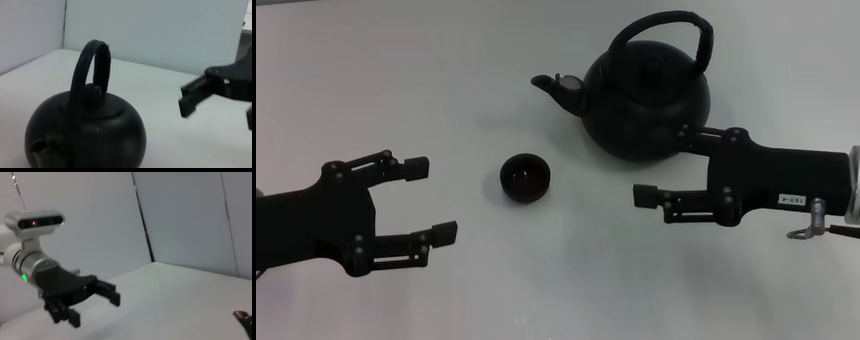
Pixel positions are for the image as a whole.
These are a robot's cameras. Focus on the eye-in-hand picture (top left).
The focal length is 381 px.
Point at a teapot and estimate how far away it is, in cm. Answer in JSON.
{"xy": [87, 143], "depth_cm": 37.5}
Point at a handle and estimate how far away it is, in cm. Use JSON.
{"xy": [102, 66], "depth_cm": 44.3}
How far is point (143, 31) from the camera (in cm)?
86.0
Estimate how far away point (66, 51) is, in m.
0.901
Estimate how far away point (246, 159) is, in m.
0.516
